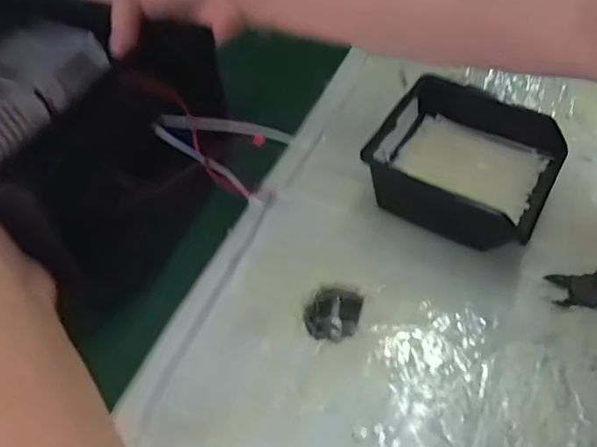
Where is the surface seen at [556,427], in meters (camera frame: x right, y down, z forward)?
(0.161, 0.128, 0.323)

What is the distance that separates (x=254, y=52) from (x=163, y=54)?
0.134 meters

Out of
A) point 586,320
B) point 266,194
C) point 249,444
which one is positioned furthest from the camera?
point 266,194

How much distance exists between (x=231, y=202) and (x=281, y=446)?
0.195 metres

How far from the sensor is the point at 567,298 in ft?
1.221

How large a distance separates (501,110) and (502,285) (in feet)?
0.473

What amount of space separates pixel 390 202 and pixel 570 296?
15.0 centimetres

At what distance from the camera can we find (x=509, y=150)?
16.92 inches

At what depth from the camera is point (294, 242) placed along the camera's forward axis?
16.38 inches

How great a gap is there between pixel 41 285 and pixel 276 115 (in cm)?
34.4

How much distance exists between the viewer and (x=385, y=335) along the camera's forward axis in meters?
0.372

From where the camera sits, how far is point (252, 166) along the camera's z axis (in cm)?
45.7

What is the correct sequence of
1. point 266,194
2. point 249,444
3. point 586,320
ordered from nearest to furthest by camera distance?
point 249,444, point 586,320, point 266,194

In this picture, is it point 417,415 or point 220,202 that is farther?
point 220,202

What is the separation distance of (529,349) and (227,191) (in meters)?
0.259

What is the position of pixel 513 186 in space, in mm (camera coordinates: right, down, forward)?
(167, -29, 408)

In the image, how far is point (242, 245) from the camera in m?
0.418

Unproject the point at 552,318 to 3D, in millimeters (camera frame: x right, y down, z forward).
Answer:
(180, 68, 369)

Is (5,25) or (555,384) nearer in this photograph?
(555,384)

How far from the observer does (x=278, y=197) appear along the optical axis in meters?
0.437

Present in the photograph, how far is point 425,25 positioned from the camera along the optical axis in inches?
15.00

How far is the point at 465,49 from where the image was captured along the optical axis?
38.5cm

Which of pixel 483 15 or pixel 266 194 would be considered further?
pixel 266 194
